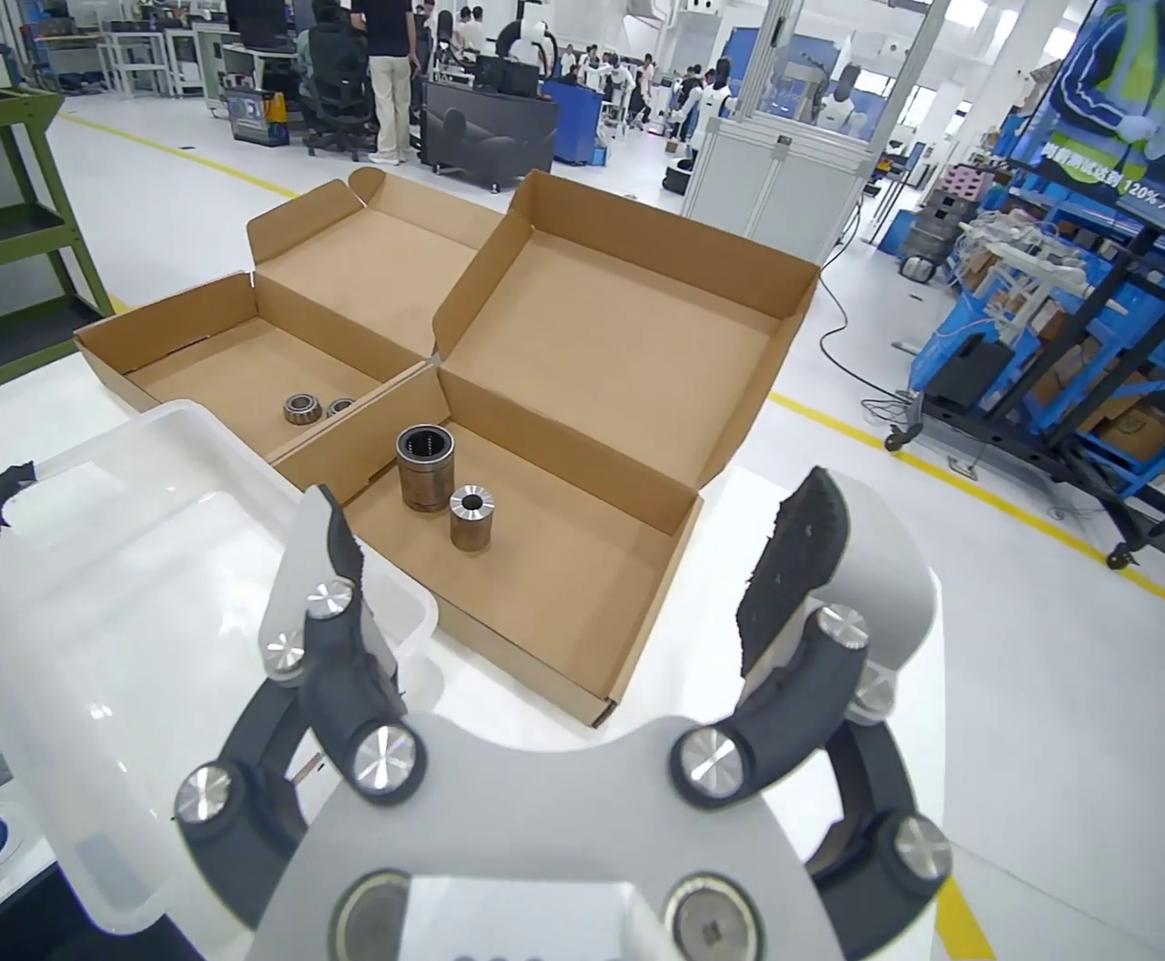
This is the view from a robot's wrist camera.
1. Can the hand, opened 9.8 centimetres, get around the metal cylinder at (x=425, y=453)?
yes
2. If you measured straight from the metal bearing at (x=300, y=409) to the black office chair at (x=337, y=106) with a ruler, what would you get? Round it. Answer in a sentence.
The distance separating the metal bearing at (x=300, y=409) and the black office chair at (x=337, y=106) is roughly 401 centimetres.
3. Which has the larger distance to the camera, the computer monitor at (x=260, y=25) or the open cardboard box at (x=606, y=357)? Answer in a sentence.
For the computer monitor at (x=260, y=25) versus the open cardboard box at (x=606, y=357), the deeper object is the computer monitor.
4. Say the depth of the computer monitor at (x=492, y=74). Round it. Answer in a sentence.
The range from the camera to the computer monitor at (x=492, y=74) is 301 centimetres.
